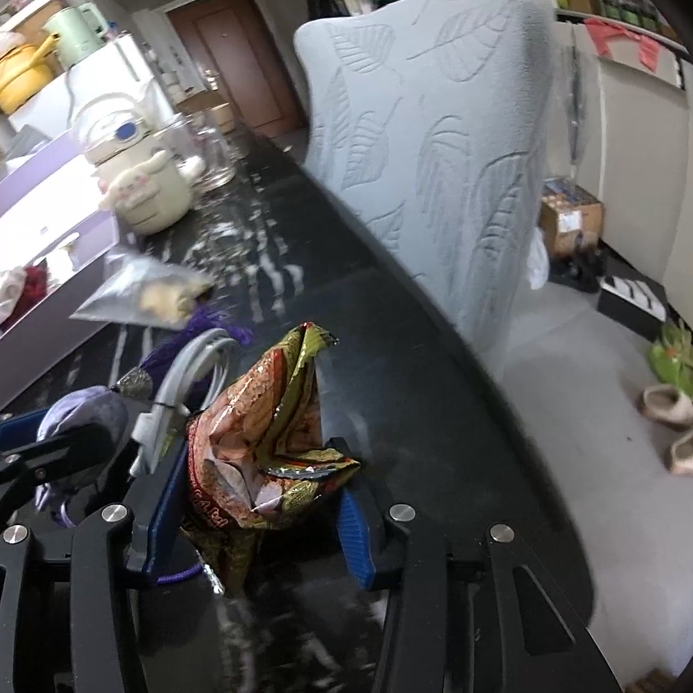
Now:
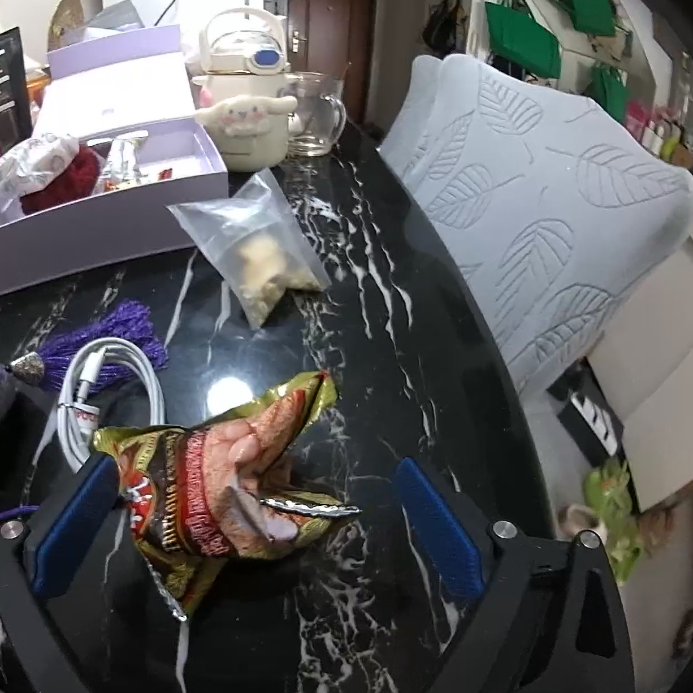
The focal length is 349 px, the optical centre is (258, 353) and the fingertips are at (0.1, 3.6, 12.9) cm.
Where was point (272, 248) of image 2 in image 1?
[162, 290]
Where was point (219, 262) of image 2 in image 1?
[135, 317]
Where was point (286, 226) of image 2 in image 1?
[167, 266]
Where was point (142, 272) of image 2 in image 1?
[93, 349]
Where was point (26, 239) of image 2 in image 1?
[6, 356]
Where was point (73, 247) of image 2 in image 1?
[40, 350]
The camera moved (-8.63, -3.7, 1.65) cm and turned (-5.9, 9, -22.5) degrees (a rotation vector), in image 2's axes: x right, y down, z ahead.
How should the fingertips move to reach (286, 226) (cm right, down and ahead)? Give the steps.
In image 1: (167, 266)
Lens distortion: small
Corrected for the turn = (167, 266) rotated by (5.9, -9, 22.5) degrees = (154, 180)
Shift in x = 154 - 286 = -132 px
Pixels from centre = 154 - 258 = -104 px
Depth = (focal length * move right - pixels from centre * move ahead) / shift = (349 * (-8.63) - (-104) * 1.65) / (-132) = (-3011.87 - (-171.6)) / (-132) = -2840.27 / (-132) = 21.5 cm
Right of the camera: about 1.8 cm
Down from the camera: about -8.2 cm
From the fingertips = (right, down, depth) - fingertips = (1.8, -8.2, 21.5) - (0.1, 3.6, 12.9) = (1.7, -11.8, 8.6) cm
Is that point where the fingertips would close? no
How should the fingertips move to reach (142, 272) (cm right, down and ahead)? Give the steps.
In image 1: (93, 349)
Lens distortion: too large to triangulate
Depth: about 23.8 cm
Right of the camera: about -8.4 cm
Down from the camera: about -5.8 cm
From the fingertips = (right, down, depth) - fingertips = (-8.4, -5.8, 23.8) - (0.1, 3.6, 12.9) = (-8.5, -9.4, 10.9) cm
Is that point where the fingertips would close? no
